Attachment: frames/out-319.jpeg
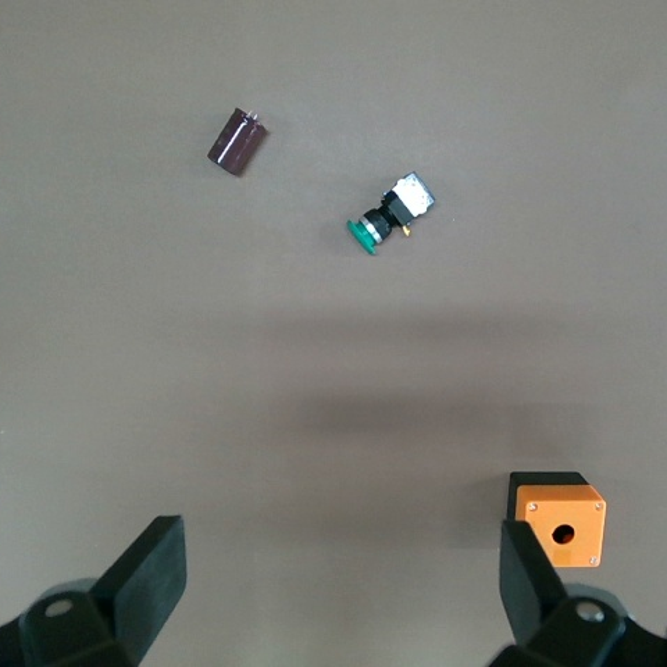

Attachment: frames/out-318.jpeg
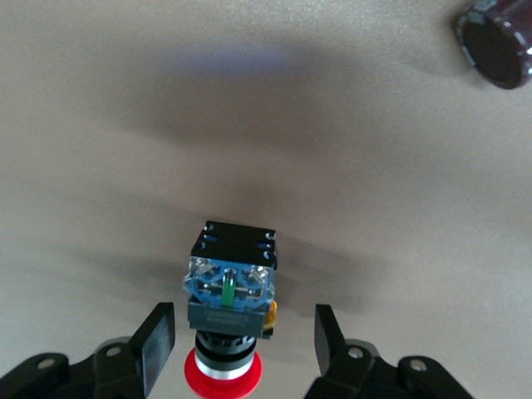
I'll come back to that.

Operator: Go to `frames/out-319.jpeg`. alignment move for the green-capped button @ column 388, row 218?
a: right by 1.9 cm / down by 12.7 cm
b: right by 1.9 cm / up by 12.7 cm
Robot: b: right by 1.9 cm / up by 12.7 cm
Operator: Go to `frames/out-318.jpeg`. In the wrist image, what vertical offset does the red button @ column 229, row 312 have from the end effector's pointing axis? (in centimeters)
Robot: Up by 1.7 cm
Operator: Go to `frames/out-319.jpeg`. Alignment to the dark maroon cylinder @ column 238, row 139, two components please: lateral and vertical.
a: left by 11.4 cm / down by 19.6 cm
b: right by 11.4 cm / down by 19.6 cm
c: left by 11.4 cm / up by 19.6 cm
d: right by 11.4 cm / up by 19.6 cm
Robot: c: left by 11.4 cm / up by 19.6 cm
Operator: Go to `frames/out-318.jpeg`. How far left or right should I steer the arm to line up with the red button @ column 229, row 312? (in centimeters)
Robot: Left by 0.5 cm
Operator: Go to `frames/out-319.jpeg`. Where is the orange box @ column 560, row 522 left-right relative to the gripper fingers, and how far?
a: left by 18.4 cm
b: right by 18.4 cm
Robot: b: right by 18.4 cm
